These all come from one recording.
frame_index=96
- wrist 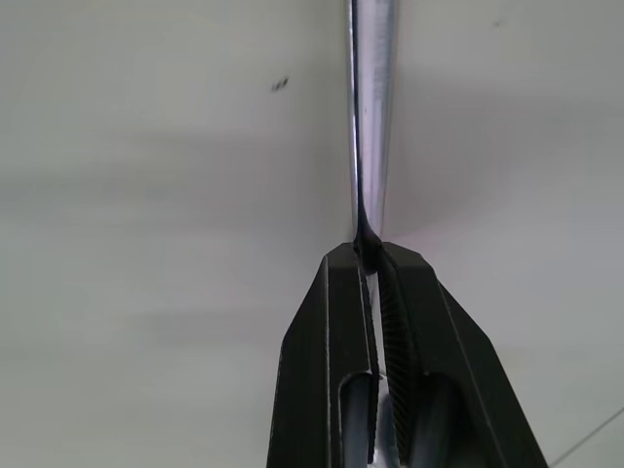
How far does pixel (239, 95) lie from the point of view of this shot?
3.4 inches
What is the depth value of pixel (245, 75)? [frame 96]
3.3 inches
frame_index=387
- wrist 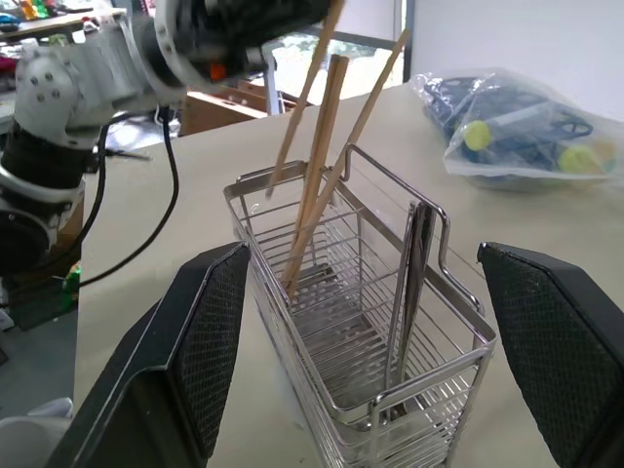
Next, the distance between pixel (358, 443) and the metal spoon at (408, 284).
3.2 inches
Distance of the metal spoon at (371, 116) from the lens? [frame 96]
3.4 inches
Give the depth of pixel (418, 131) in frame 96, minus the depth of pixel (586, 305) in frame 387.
1.1 inches
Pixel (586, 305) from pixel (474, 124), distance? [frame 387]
18.5 inches
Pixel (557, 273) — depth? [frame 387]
2.8 inches
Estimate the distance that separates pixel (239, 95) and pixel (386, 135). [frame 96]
1.4 inches
